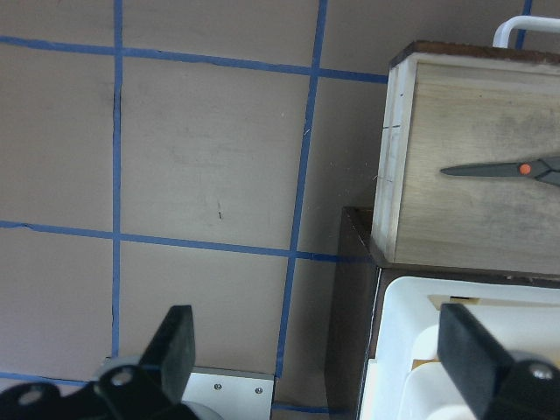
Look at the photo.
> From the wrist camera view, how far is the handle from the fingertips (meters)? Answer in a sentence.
Measured at the fingertips, my distance to the handle is 0.342 metres.
